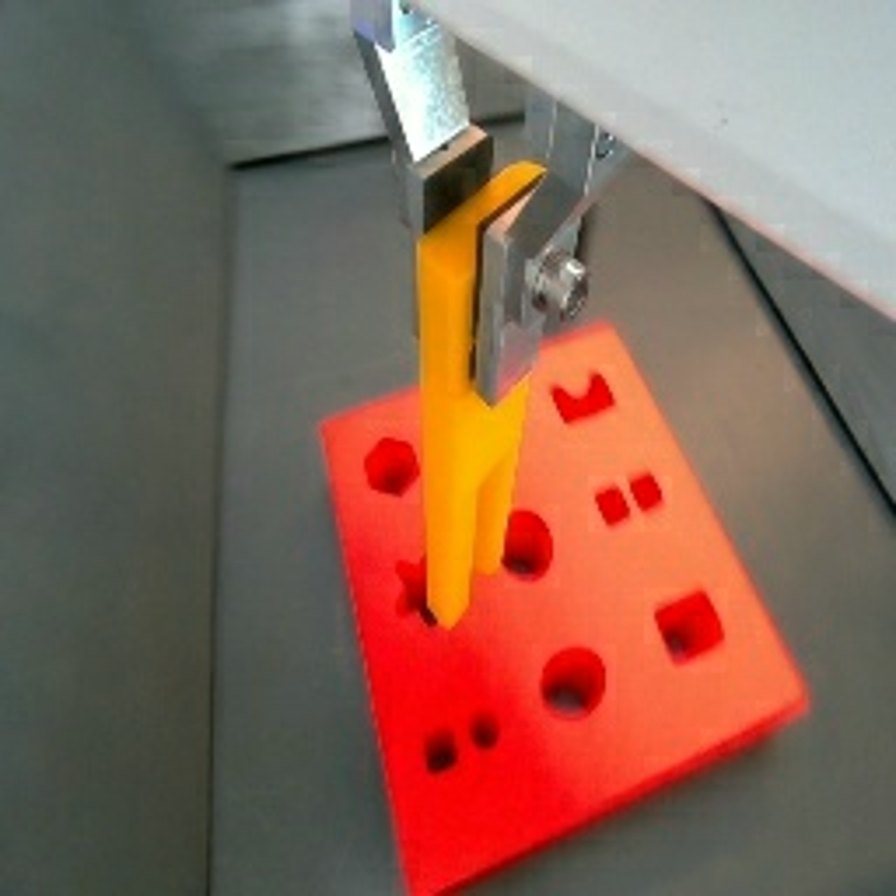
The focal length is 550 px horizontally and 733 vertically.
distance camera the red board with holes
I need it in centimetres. 31.1 cm
